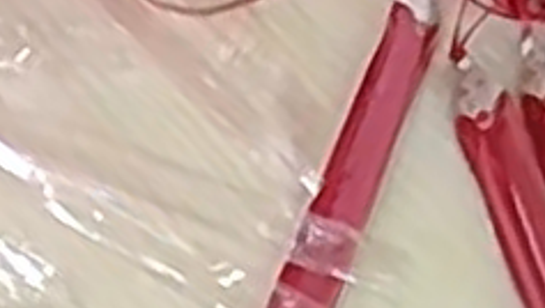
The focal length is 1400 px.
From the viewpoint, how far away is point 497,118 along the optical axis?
1.080 ft

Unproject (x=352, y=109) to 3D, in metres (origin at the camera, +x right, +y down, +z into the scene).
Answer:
(0.019, -0.011, 0.330)

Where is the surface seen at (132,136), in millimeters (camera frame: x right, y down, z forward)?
(-33, -4, 330)

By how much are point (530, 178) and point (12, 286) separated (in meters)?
0.119

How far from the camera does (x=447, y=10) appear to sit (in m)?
0.347

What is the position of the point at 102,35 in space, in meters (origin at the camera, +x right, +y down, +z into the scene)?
(-0.042, -0.029, 0.345)

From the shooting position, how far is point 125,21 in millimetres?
349

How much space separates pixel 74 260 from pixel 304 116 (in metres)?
0.063

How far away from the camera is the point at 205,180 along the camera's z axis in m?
0.322

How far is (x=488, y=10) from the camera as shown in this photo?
1.144 feet

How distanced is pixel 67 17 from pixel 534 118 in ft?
0.381

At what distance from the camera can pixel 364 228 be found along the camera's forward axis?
31.7 centimetres

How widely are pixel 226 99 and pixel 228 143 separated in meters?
0.013

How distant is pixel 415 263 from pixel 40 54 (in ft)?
0.341

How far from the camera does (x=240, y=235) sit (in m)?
0.314

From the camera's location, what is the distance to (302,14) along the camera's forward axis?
1.147ft

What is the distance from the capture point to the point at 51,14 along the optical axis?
349 millimetres

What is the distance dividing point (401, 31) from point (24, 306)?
112 mm
